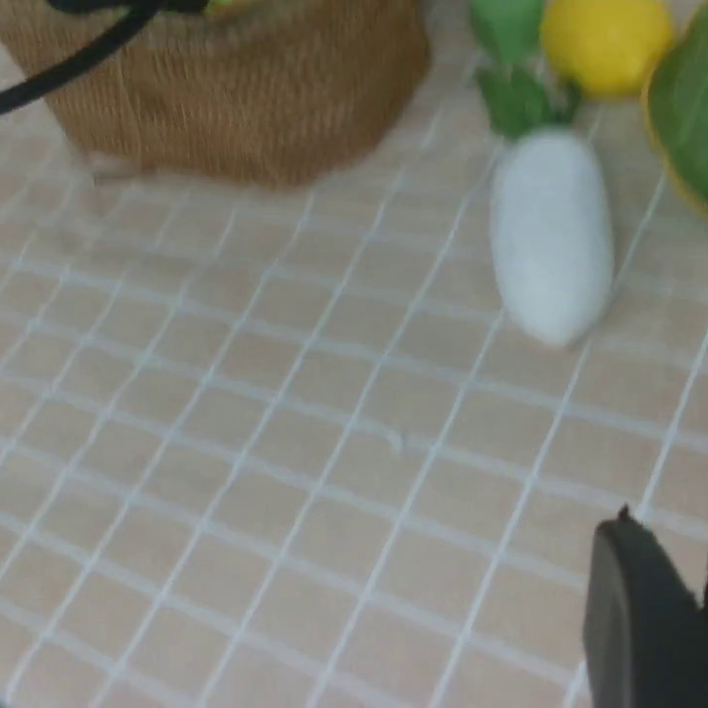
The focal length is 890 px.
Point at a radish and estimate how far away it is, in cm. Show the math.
Location: (549, 200)
Endpoints: (494, 176), (599, 166)
Size in the image = √((599 − 494)² + (176 − 166)²) = 105 px
True size ≈ 5.1 cm
Distance = focal length × true size / size in the image = 890 × 5.1 / 105 = 43.2 cm
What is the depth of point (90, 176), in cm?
64.1
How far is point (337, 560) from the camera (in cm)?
41.5
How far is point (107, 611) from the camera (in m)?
0.443
